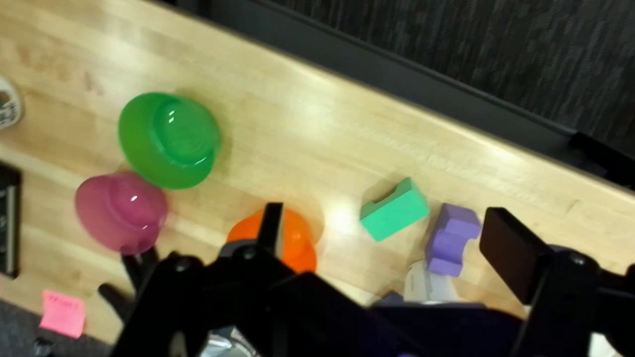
<question>How far from the camera would you say the surface at (472, 73) is, in centimetres? Tell me briefly.</question>
<answer>Somewhere near 133.0 cm.</answer>
<question>closer to camera: the surface at (34, 95) or the surface at (112, 283)? Answer in a sentence.</question>
<answer>It looks like the surface at (34, 95) is nearer.</answer>
<question>Find the depth of the surface at (547, 181). In centimetres, please. Tell me briefly.</question>
<answer>Approximately 41.1 cm.</answer>
<question>Estimate the distance between the camera and the surface at (109, 260). In centimetres, please. Tell me briefly.</question>
<answer>About 59.1 cm from the camera.</answer>
<question>Please report the distance between the lens and the surface at (25, 258). In centimetres, please. Tell me briefly.</question>
<answer>Looks like 62.1 cm.</answer>
<question>How far away from the viewer does the surface at (128, 55) sit, in centimetres? Answer in a sentence.</question>
<answer>It's about 44.3 cm away.</answer>
